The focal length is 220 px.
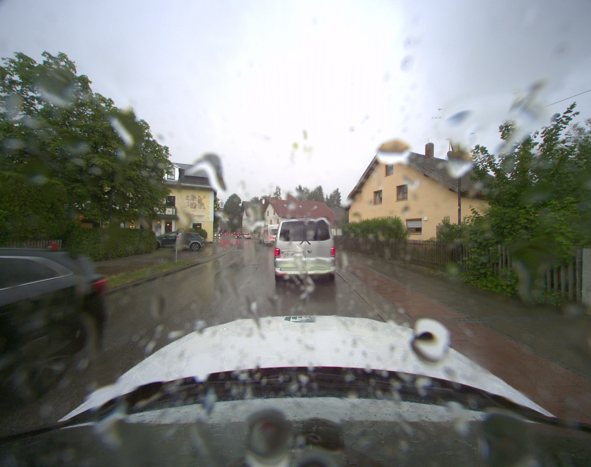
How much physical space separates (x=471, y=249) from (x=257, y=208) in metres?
72.0

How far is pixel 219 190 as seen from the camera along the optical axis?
89.3 feet

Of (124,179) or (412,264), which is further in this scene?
(124,179)

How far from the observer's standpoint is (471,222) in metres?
6.25

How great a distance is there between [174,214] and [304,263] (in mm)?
22286

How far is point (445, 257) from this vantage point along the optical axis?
7.24 m

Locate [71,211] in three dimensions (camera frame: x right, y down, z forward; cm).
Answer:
(-1010, -89, 980)

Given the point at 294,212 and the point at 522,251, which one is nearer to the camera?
the point at 522,251

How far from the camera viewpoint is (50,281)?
7.51 ft

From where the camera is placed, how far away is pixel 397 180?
17.6 meters

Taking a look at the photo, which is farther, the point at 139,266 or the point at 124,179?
the point at 124,179

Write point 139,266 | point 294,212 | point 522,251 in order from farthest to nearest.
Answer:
point 294,212 → point 139,266 → point 522,251

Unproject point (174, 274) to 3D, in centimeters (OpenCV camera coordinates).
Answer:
(-505, 168, 892)

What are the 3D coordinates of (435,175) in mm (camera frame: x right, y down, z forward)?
(8674, -3593, 14084)

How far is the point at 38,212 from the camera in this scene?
7.84m

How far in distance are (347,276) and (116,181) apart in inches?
444

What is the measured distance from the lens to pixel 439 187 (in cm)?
1447

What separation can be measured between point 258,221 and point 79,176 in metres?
51.5

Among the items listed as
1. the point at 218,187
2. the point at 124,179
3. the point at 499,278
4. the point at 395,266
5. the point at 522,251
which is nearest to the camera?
the point at 522,251

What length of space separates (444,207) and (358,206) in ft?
27.6

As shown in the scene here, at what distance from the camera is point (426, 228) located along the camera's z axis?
50.1 feet

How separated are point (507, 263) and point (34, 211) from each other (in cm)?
1441

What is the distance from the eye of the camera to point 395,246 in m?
10.5
